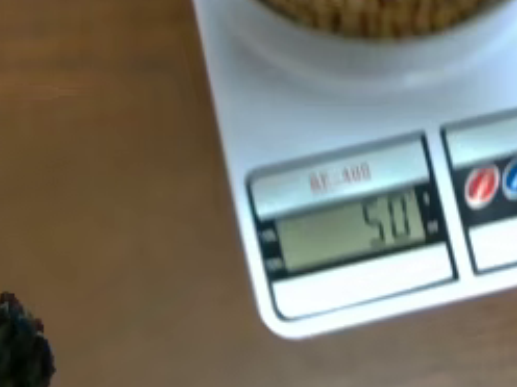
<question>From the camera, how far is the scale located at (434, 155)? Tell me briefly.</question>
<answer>About 25.0 cm.</answer>
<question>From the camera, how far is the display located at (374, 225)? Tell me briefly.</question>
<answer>About 24.7 cm.</answer>
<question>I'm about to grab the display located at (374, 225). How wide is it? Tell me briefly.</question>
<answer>Approximately 1.9 cm.</answer>
